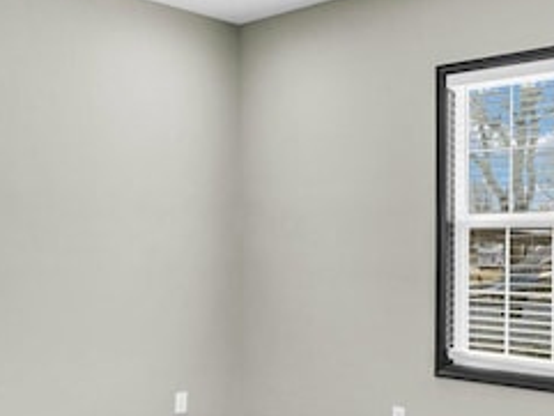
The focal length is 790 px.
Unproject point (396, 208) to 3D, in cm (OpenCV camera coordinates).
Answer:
(69, 0, 450)

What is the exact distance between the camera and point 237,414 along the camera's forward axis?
212 inches

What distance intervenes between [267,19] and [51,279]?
2.16 meters

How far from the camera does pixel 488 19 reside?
408cm

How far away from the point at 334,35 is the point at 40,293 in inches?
88.9

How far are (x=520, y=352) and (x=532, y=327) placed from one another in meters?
0.15

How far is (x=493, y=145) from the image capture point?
13.6ft

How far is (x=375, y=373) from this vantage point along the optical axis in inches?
180

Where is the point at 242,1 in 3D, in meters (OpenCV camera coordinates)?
(-0.19, -1.26, 4.99)

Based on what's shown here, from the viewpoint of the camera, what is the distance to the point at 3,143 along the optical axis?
14.5 feet

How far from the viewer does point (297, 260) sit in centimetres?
505

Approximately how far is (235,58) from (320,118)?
0.90 meters

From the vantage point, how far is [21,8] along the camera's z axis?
177 inches

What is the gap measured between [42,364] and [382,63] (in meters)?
2.53

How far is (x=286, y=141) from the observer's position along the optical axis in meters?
5.16

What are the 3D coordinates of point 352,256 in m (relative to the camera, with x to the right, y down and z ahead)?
(0.46, 0.29, 4.72)

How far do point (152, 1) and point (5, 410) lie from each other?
252 centimetres

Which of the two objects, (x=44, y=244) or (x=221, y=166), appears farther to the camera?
(x=221, y=166)

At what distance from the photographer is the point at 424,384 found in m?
4.30

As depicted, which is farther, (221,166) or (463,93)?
(221,166)
